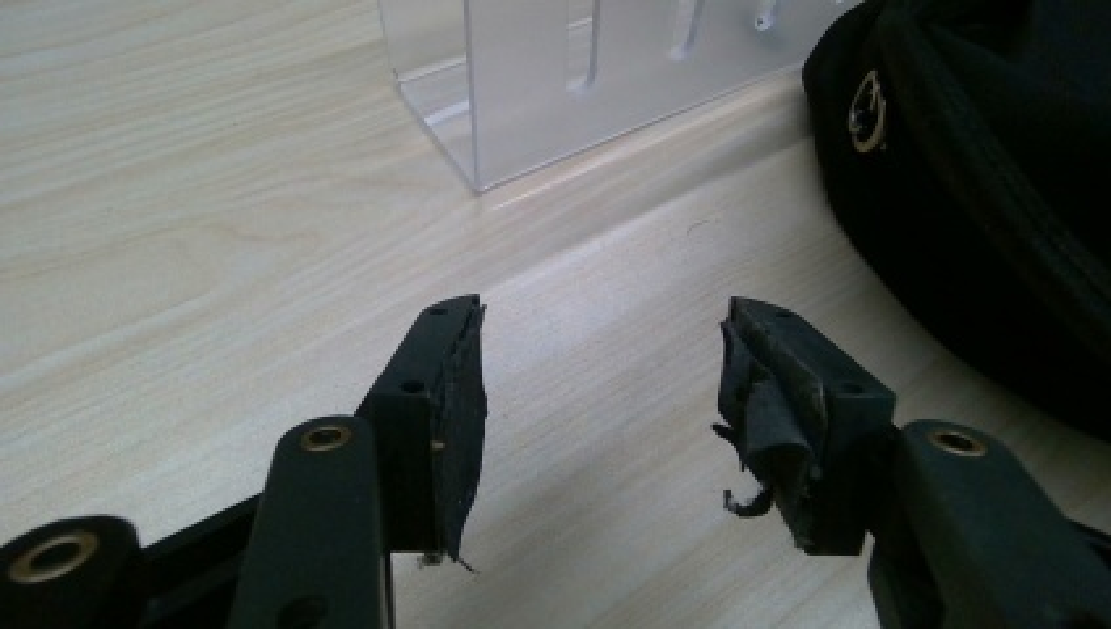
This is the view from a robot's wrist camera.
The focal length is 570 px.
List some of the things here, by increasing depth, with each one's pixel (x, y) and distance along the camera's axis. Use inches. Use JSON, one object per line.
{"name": "black fabric bag", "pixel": [962, 148], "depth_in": 5.5}
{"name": "clear acrylic stand", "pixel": [507, 90], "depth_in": 6.1}

